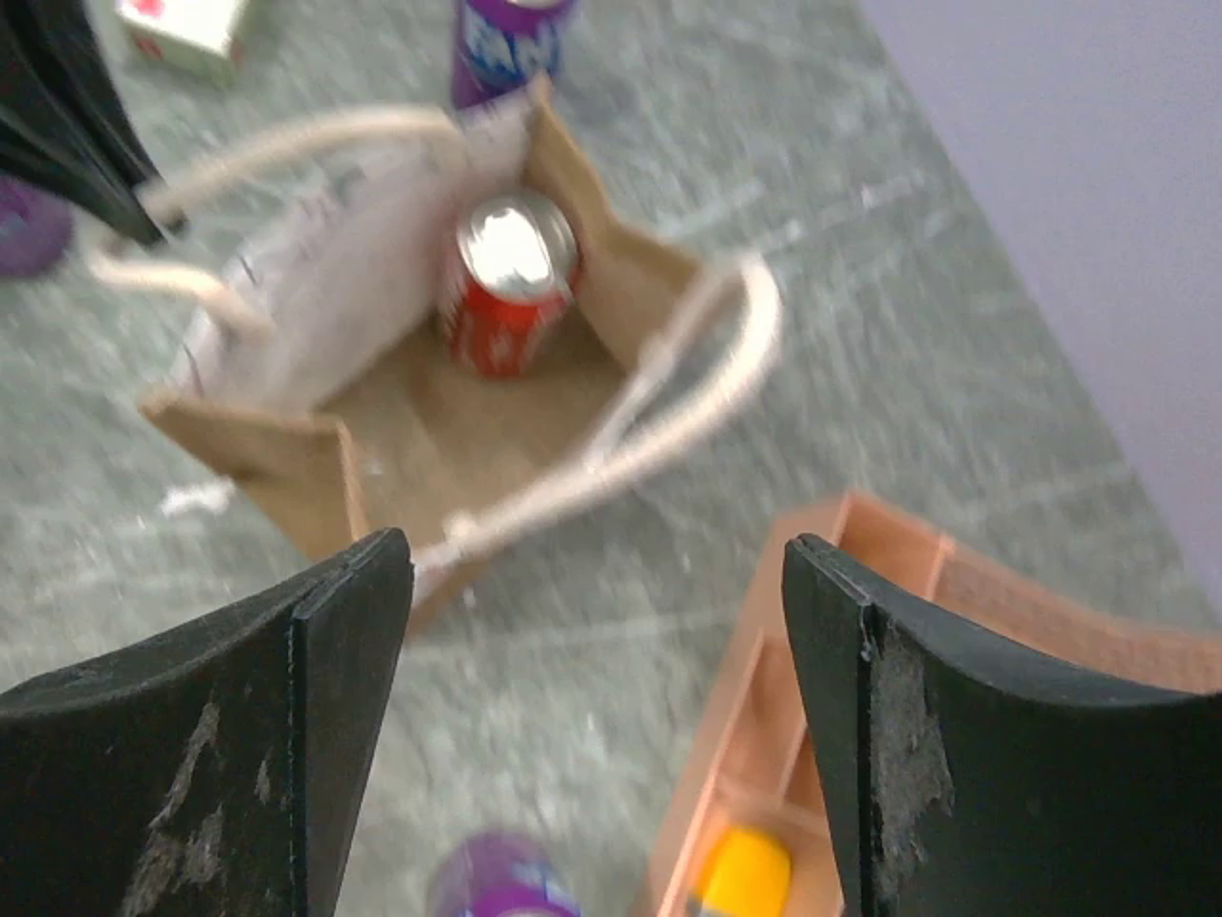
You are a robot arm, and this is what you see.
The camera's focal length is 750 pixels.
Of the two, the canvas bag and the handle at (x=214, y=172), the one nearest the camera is the handle.
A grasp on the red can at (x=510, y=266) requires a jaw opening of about 5.9 cm.
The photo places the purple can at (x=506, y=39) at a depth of 39.8 cm.
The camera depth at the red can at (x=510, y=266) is 34.6 cm.
